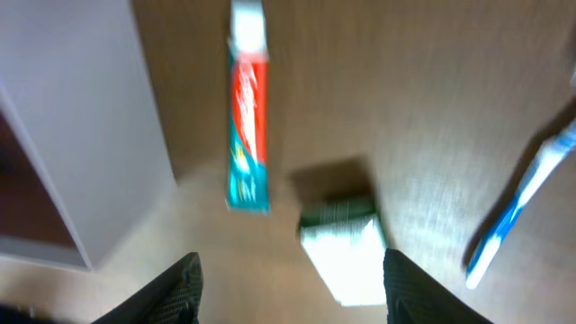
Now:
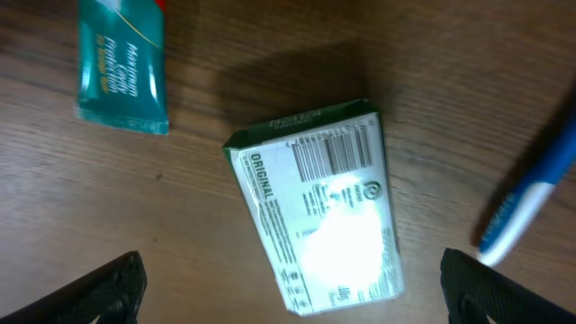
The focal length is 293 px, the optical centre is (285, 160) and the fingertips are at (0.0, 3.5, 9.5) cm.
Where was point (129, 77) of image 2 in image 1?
[252, 193]
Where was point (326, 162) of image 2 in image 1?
[350, 235]
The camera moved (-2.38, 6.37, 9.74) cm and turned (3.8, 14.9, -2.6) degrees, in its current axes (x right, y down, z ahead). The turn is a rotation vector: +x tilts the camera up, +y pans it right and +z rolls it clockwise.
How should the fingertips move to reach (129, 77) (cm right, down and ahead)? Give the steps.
Match in image 1: (252, 193)
Lens distortion: small
With the camera's turn undone = (252, 193) rotated by (-3.8, -14.9, 2.6) degrees = (168, 212)
Parallax in y = 212 - 77 = 135 px
Pixels from centre = 212 - 160 = 52 px
Depth = (focal length * move down - pixels from centre * move ahead) / parallax = (293 * 6.37 - 52 * 9.74) / 135 = (1866.41 - 506.48) / 135 = 1359.93 / 135 = 10.1 cm
Right of the camera = (x - centre x) * depth / focal length = (129 - 285) * 10.1 / 293 = -5.4 cm
Down from the camera = (y - centre y) * depth / focal length = (77 - 160) * 10.1 / 293 = -2.9 cm
From the fingertips = (right, down, depth) - fingertips = (-5.4, -2.9, 10.1) - (0.0, 3.5, 9.5) = (-5.4, -6.4, 0.6) cm
Between the fingers? no
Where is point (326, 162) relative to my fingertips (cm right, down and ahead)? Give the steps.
Match in image 1: (350, 235)
Lens distortion: small
With the camera's turn undone = (350, 235) rotated by (-3.8, -14.9, 2.6) degrees = (269, 255)
Parallax in y = 255 - 162 = 93 px
Pixels from centre = 255 - 160 = 95 px
Depth = (focal length * move down - pixels from centre * move ahead) / parallax = (293 * 6.37 - 95 * 9.74) / 93 = (1866.41 - 925.3) / 93 = 941.11 / 93 = 10.1 cm
Right of the camera = (x - centre x) * depth / focal length = (326 - 285) * 10.1 / 293 = 1.4 cm
Down from the camera = (y - centre y) * depth / focal length = (162 - 160) * 10.1 / 293 = 0.1 cm
From the fingertips = (right, down, depth) - fingertips = (1.4, 0.1, 10.1) - (0.0, 3.5, 9.5) = (1.4, -3.4, 0.6) cm
Between the fingers? no
